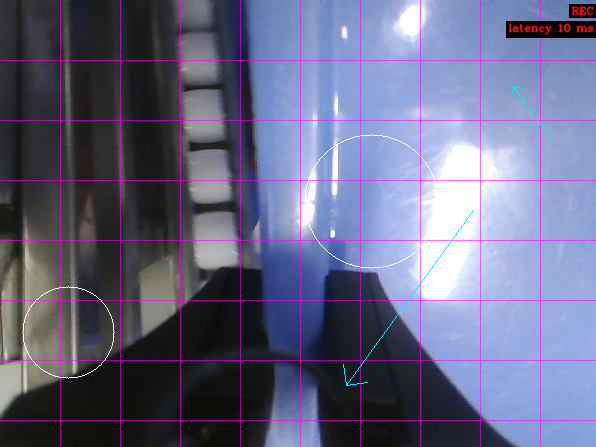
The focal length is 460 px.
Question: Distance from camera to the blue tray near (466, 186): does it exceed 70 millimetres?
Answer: yes

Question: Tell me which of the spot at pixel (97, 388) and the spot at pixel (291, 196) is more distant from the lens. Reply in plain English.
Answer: The spot at pixel (291, 196) is further away.

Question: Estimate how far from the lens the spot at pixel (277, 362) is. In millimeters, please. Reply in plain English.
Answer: Close to 93 millimetres.

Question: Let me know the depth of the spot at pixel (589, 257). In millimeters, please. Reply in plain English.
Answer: I'd say 167 millimetres.

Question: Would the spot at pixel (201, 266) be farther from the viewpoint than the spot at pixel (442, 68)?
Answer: yes

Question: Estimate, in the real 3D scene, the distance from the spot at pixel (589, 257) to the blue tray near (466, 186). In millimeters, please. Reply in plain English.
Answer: Just about 52 millimetres.

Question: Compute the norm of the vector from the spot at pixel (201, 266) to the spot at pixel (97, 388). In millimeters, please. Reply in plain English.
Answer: I get 177 millimetres.

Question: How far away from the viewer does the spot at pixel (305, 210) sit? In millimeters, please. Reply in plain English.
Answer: 97 millimetres.

